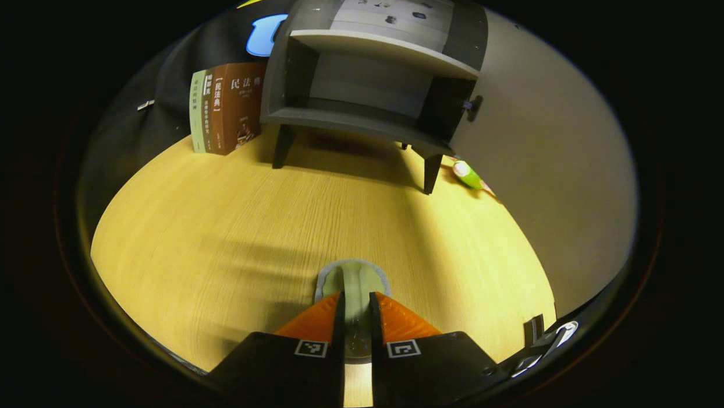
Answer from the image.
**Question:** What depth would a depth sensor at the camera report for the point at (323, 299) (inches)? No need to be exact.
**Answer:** 5 inches

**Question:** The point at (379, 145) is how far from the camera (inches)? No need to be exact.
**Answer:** 22 inches

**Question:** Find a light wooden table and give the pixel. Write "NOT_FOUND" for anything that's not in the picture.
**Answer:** (219, 228)

